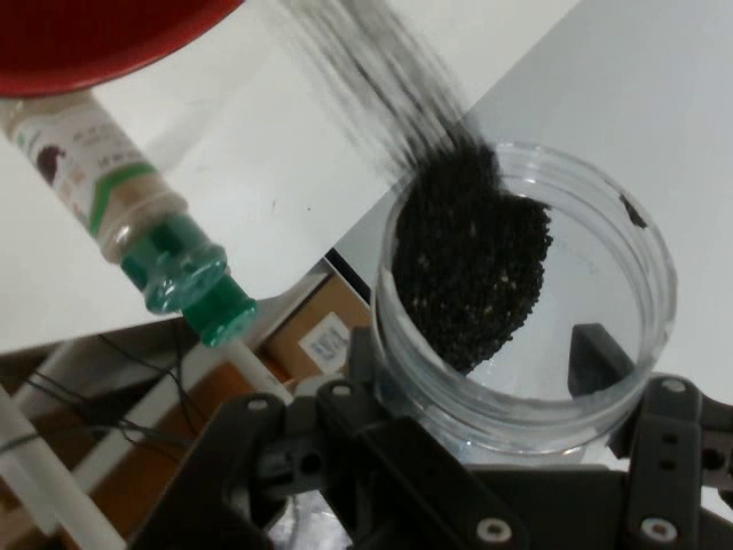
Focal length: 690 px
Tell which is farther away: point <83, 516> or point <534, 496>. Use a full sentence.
For point <83, 516> versus point <534, 496>, the deeper object is point <83, 516>.
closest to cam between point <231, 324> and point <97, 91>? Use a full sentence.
Of the two, point <231, 324> and point <97, 91>, the one nearest the camera is point <97, 91>.
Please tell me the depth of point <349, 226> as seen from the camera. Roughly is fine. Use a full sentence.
Point <349, 226> sits 32 in from the camera.
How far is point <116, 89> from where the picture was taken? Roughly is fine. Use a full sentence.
Point <116, 89> appears at a camera distance of 12 in.
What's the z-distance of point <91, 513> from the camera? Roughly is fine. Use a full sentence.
The z-distance from the camera to point <91, 513> is 31 in.
